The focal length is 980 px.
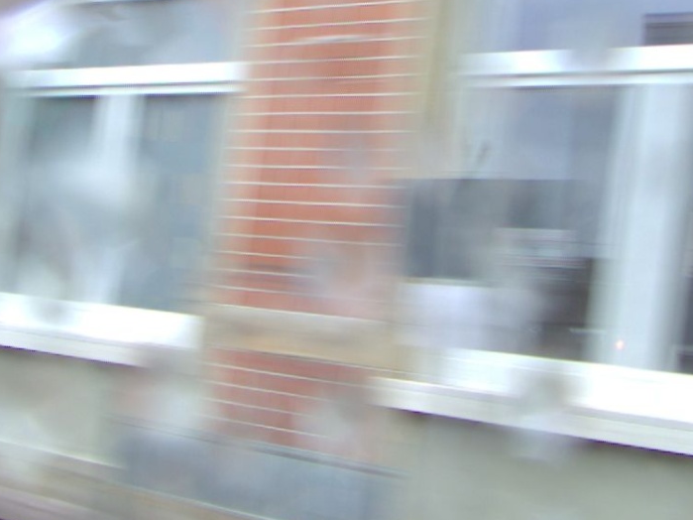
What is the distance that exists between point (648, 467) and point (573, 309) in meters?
1.25

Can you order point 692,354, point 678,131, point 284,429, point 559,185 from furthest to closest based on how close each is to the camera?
point 692,354
point 559,185
point 284,429
point 678,131

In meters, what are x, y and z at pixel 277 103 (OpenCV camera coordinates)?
(-0.31, -0.65, 4.37)

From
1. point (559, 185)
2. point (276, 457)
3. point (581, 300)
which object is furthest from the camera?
point (559, 185)

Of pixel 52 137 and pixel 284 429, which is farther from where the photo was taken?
pixel 52 137

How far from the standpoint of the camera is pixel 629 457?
354cm

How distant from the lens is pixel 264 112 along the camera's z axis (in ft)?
14.5

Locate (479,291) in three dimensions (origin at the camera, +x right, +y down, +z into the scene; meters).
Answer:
(0.44, 0.10, 3.33)

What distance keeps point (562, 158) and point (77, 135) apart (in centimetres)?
338

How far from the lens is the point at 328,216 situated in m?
4.21

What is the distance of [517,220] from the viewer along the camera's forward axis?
23.5ft

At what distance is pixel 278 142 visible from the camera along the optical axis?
14.3 feet

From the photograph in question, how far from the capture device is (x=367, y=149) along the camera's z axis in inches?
162

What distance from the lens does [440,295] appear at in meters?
3.41

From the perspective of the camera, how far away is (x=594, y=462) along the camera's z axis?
3600mm

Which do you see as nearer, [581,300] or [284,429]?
[284,429]

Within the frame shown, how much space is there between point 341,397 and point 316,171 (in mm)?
942

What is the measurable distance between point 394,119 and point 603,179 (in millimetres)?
4869

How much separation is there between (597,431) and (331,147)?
1583mm

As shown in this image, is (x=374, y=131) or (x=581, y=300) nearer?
(x=374, y=131)

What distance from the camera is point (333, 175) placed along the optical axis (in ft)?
13.6

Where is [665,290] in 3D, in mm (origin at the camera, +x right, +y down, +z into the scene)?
(1205, 118, 3845)

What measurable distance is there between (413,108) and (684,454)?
165cm
